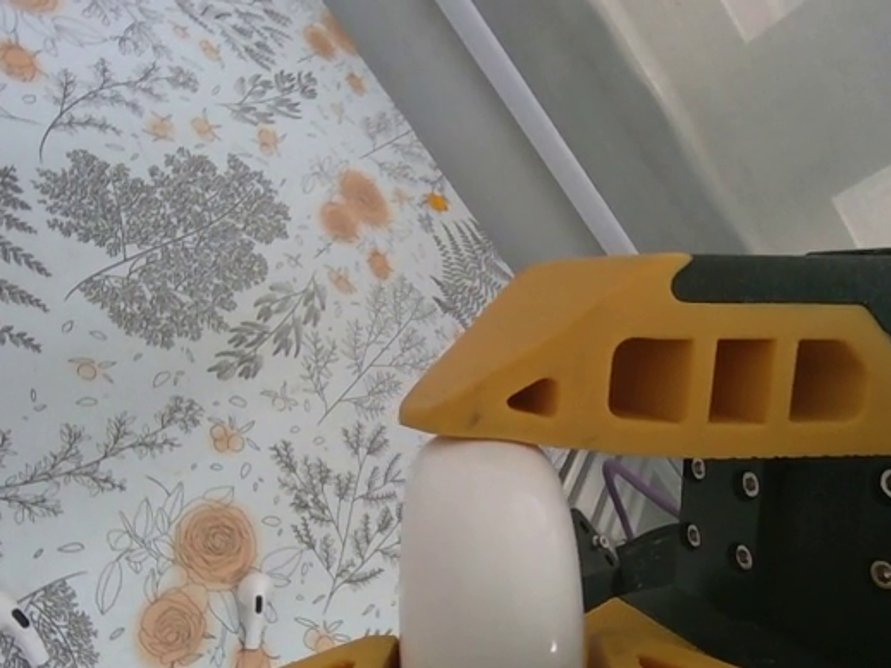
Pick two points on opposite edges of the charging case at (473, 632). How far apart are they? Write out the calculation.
True span: about 2.1 cm
Endpoints: (399, 632), (583, 632)
Span in the image = 583 - 399 = 184 px
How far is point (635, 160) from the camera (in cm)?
64.0
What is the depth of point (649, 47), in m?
0.587
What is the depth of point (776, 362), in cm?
8.3
